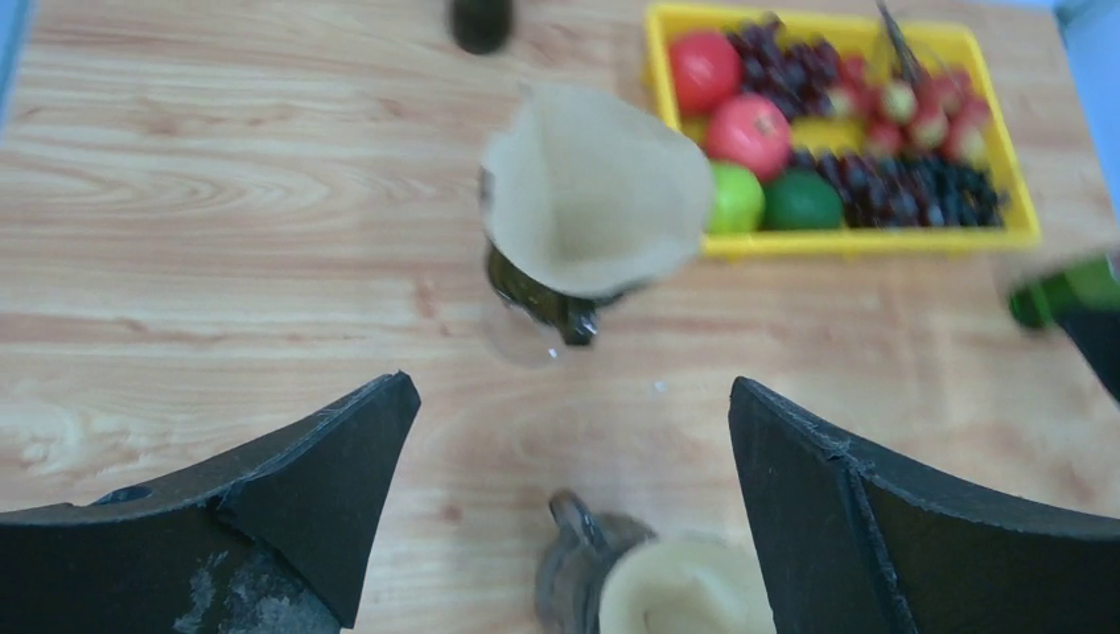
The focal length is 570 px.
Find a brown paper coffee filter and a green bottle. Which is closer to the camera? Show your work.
Brown paper coffee filter: at (600, 178), depth ≈ 28.4 cm
Green bottle: at (1083, 287), depth ≈ 52.1 cm
Compare the depths: 28.4 < 52.1
Closer to the camera: brown paper coffee filter
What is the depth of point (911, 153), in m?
0.585
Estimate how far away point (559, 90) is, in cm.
26.6
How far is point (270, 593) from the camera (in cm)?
8.3
